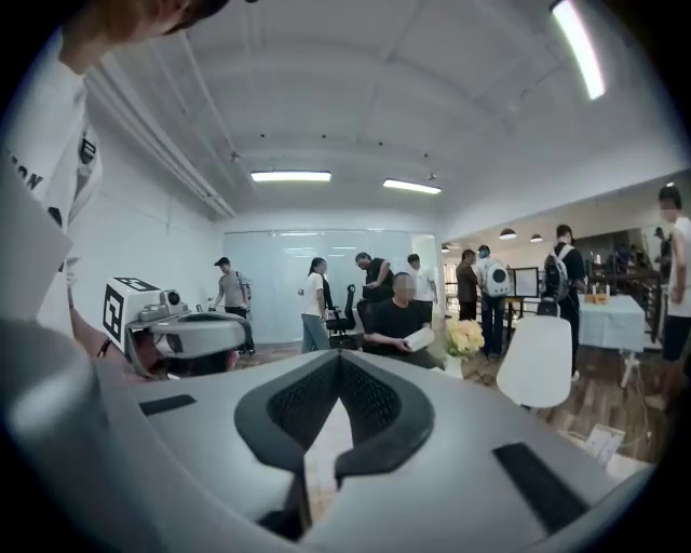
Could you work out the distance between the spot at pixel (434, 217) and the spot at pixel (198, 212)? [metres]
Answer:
5.50
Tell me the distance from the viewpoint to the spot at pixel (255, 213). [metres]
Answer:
3.17
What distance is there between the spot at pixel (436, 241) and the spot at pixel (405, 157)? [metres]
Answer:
2.32
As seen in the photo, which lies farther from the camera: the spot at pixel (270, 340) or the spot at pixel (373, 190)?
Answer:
spot at pixel (373, 190)
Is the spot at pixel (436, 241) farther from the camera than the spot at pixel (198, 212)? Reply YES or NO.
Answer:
YES.
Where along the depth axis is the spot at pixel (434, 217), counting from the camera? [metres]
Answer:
4.03
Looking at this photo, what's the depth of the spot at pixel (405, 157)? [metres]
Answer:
2.77
